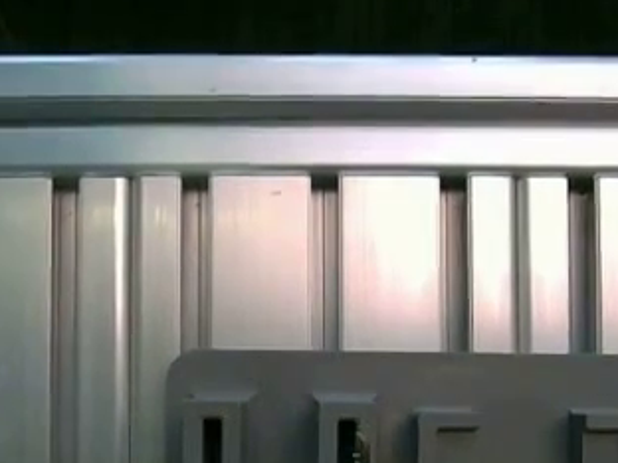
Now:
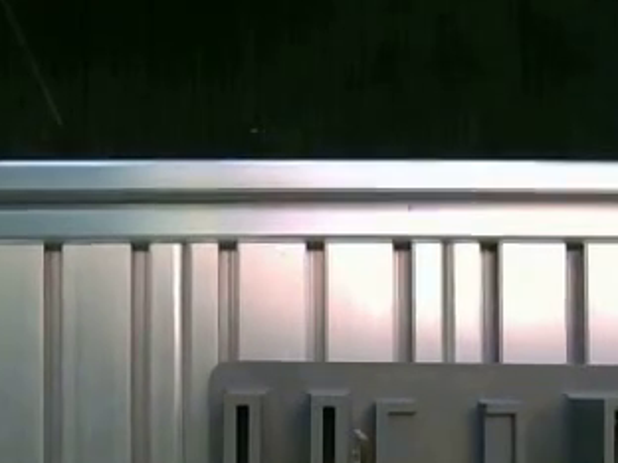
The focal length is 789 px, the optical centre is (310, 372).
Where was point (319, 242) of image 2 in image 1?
[331, 176]
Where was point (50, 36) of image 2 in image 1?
[26, 2]
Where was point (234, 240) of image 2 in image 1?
[205, 173]
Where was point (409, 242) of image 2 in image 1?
[463, 176]
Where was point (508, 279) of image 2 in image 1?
[608, 232]
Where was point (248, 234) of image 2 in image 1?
[226, 163]
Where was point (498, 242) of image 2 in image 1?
[594, 176]
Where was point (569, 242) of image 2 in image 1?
out of view
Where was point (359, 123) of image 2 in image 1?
hidden
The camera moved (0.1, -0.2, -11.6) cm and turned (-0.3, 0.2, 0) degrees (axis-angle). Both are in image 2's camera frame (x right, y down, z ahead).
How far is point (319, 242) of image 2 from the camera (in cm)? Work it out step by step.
Match in image 1: (331, 176)
Lens distortion: small
With the camera's turn undone = (331, 176) rotated by (0.3, -0.2, 0) degrees = (328, 172)
Disparity in y = 172 − 242 = -70 px
Pixels from centre = 172 − 372 = -200 px
Depth = (focal length × move down − pixels from centre × move ahead) / disparity = (789 × (-0.2) − (-200) × (-11.6)) / (-70) = (-157.8 − 2320) / (-70) = -2477.8 / (-70) = 35.4 cm
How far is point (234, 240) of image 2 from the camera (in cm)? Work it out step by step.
Match in image 1: (205, 173)
Lens distortion: small
With the camera's turn undone = (205, 173) rotated by (0.3, -0.2, 0) degrees = (202, 169)
Disparity in y = 169 − 240 = -71 px
Pixels from centre = 169 − 372 = -203 px
Depth = (focal length × move down − pixels from centre × move ahead) / disparity = (789 × (-0.2) − (-203) × (-11.6)) / (-71) = (-157.8 − 2354.8) / (-71) = -2512.6 / (-71) = 35.4 cm
